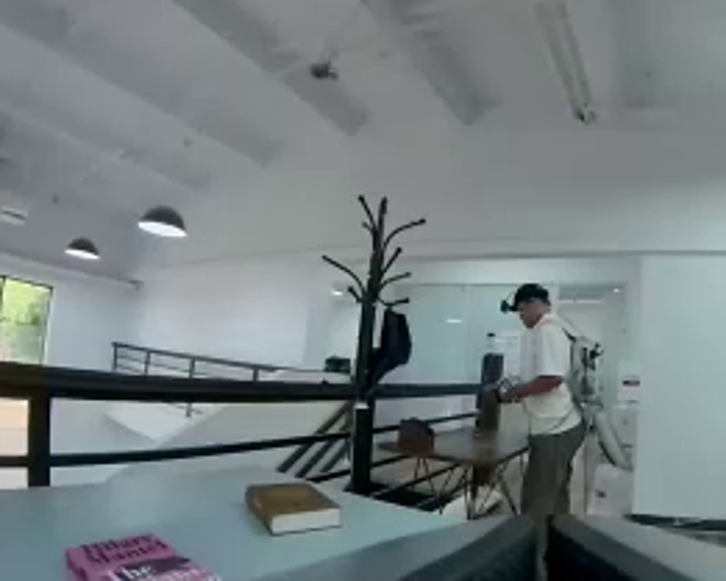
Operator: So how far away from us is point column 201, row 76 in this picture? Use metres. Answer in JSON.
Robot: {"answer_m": 4.29}
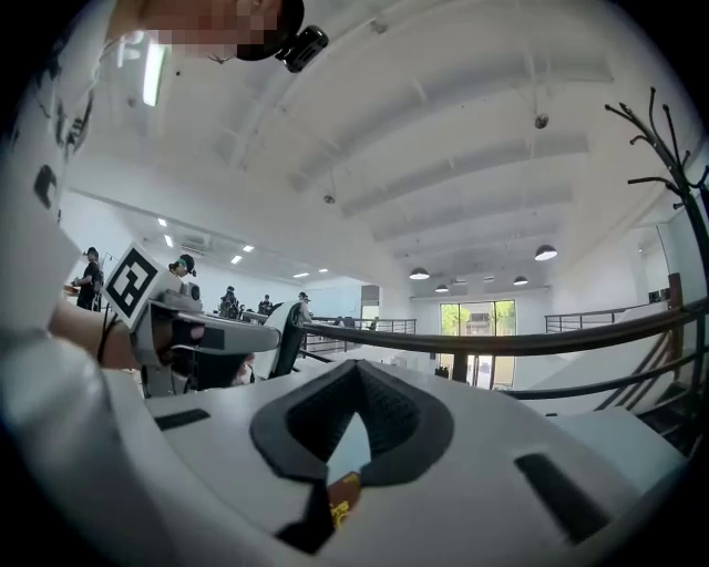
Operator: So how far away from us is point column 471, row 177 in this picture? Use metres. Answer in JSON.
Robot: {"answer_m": 2.63}
